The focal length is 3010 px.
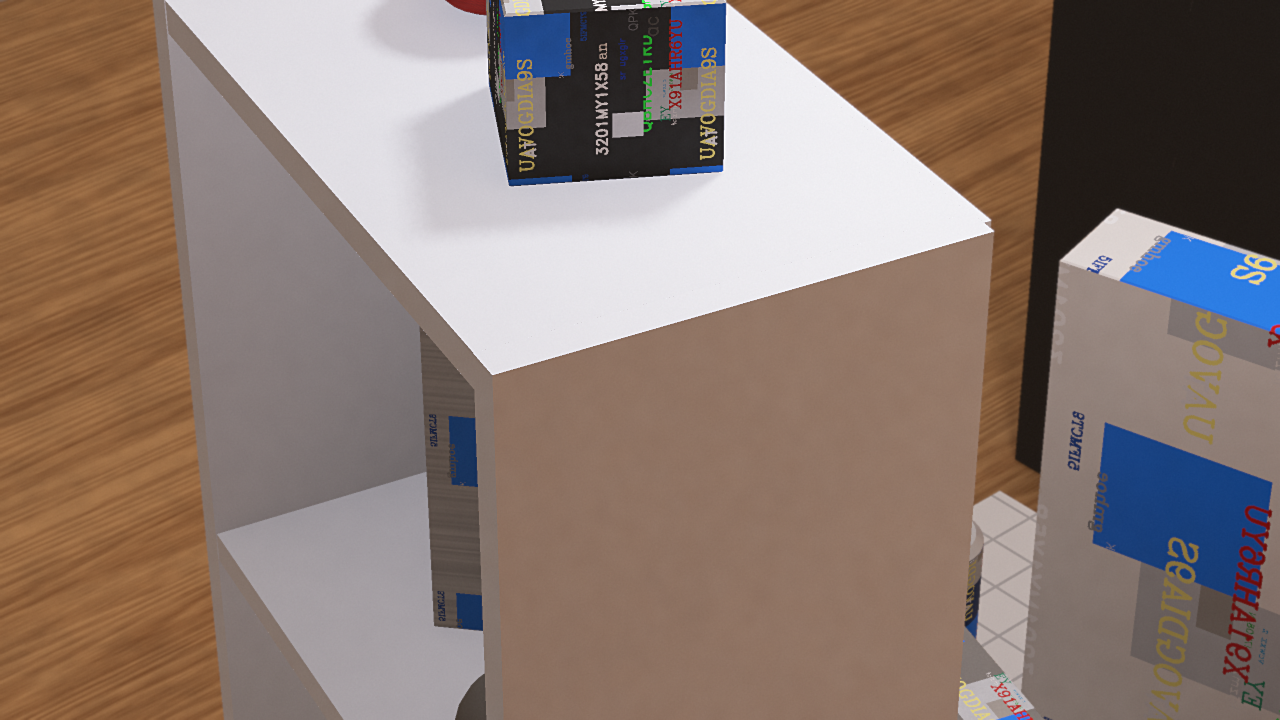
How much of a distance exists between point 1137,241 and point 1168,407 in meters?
0.078

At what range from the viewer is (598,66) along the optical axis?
0.996m

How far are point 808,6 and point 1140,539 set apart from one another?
2.680 meters

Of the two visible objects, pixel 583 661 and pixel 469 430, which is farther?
pixel 469 430

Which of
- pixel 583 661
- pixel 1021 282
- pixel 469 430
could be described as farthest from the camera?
pixel 1021 282

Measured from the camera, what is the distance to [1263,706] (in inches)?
56.08

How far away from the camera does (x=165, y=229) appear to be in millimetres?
3558

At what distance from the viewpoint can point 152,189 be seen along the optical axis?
363.6 cm

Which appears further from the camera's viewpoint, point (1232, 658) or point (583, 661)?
point (1232, 658)

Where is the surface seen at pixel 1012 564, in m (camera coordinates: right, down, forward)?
(0.209, 0.115, 1.691)

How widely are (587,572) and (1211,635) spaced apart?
0.530m

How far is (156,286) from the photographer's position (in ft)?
11.326

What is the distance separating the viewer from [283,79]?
3.546ft

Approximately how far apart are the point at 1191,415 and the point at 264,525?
42.3 centimetres

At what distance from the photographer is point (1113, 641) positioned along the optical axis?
1460 millimetres

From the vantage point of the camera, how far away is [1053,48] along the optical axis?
2889 mm

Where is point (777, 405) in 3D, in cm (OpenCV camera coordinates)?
(4.5, 1.5, 98.4)
